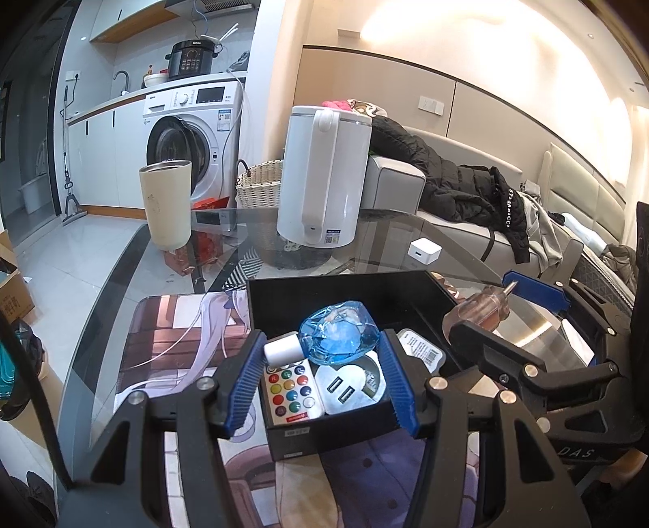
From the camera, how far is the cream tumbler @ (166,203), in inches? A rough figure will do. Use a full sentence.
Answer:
Along the camera's viewing axis, the cream tumbler @ (166,203) is 12 in out.
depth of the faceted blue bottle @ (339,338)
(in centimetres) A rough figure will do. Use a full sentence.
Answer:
The faceted blue bottle @ (339,338) sits 12 cm from the camera.
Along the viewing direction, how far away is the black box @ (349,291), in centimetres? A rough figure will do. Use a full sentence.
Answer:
Relative to the camera, the black box @ (349,291) sits at a depth of 22 cm.
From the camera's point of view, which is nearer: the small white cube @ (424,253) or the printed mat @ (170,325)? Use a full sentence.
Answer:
Of the small white cube @ (424,253) and the printed mat @ (170,325), the shallower in depth is the printed mat.
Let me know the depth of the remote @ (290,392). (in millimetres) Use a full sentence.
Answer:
The range from the camera to the remote @ (290,392) is 171 mm.
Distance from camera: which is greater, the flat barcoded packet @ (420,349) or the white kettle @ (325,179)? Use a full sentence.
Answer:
Between the white kettle @ (325,179) and the flat barcoded packet @ (420,349), the one that lies farther from the camera is the white kettle.
